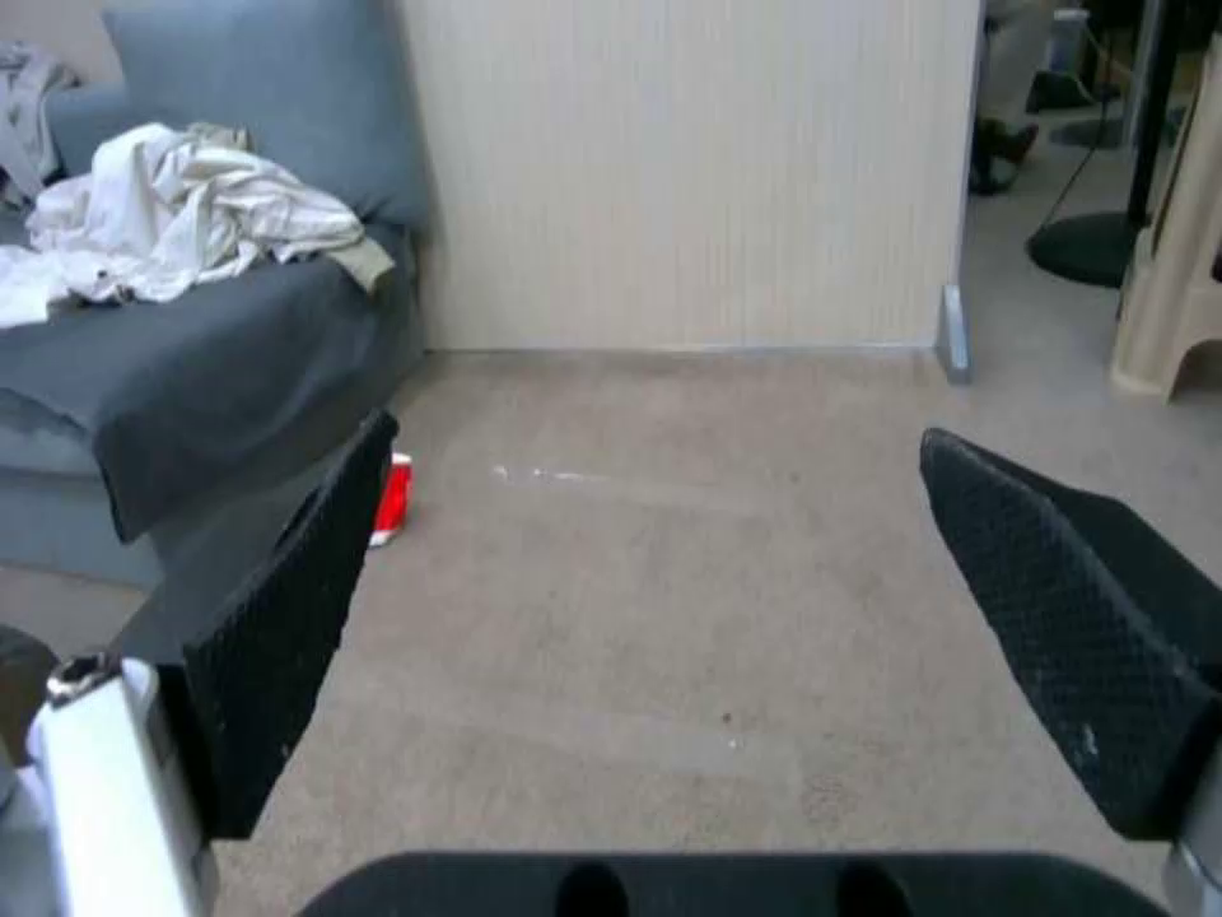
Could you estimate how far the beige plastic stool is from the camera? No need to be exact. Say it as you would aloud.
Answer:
One hundred centimetres.
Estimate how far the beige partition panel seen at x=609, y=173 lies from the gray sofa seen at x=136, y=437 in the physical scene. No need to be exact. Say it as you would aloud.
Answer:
Eighty-nine centimetres.
